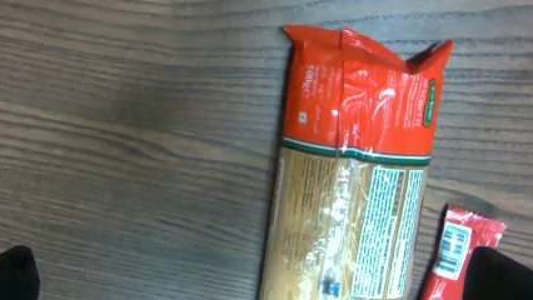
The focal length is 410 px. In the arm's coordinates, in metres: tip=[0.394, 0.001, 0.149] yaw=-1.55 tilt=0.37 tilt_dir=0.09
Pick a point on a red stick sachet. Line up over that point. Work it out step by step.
Red stick sachet: at (473, 231)
Spot straight below the gripper: (250, 158)
Offset right in the picture ≈ 0.134 m
Offset up in the picture ≈ -0.042 m
Picture right, in the arm's axes = (cos(yaw), sin(yaw)) = (cos(-1.55), sin(-1.55)) = (0.021, -1.000)
Picture up, in the arm's axes = (-sin(yaw), cos(yaw)) = (1.000, 0.021)
Move = offset right * picture right + offset up * picture up = 0.134 * (0.021, -1.000) + (-0.042) * (1.000, 0.021) = (-0.039, -0.135) m
New position = tip + move = (0.394, 0.001) + (-0.039, -0.135) = (0.355, -0.134) m
Distance to move = sqrt((-0.039)^2 + (-0.135)^2) = 0.141 m
Already lined up (within 0.02 m)? 0.141 >= 0.02, so no
